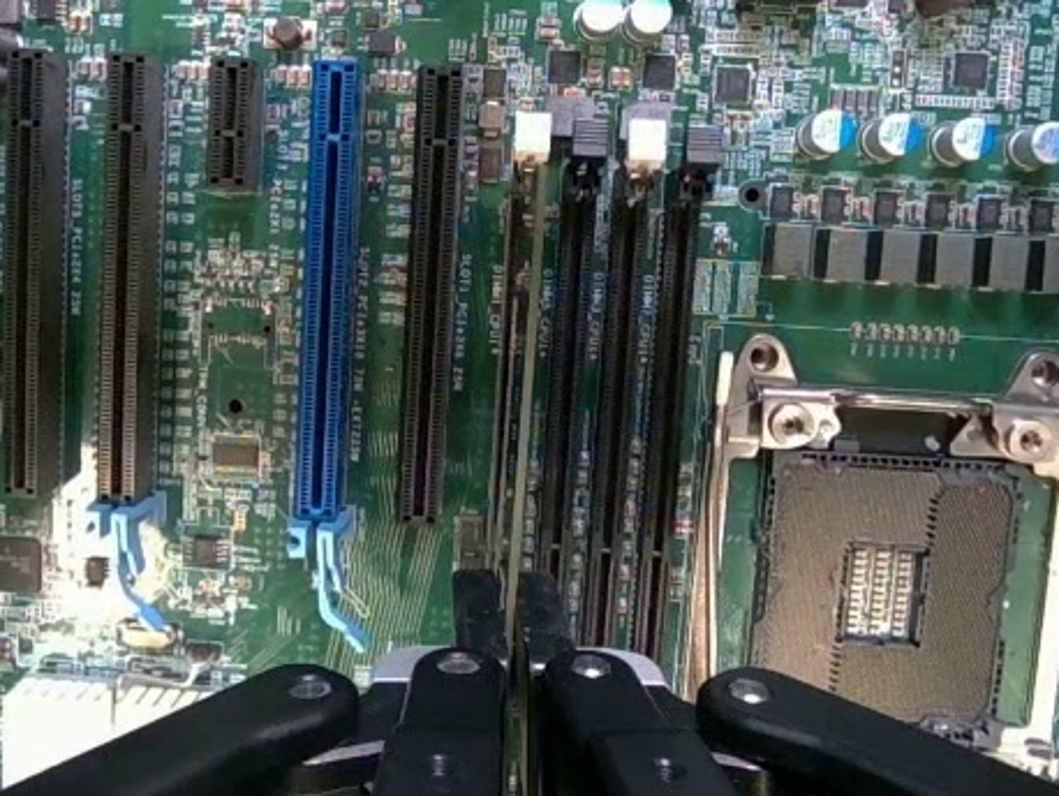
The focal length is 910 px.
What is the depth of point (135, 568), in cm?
18.0
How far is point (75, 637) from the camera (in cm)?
19.6
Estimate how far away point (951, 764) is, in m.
0.09
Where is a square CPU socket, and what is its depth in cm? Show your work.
Pixel: (898, 575)
Opposite edges: (761, 571), (1002, 598)
Apparent span = sqrt((1002 - 761)^2 + (598 - 571)^2) = 243 px
True span: about 4.9 cm
Distance from the camera = focal length * true span / apparent span = 910 * 4.9 / 243 = 18.3 cm
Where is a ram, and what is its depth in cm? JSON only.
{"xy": [526, 378], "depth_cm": 17.3}
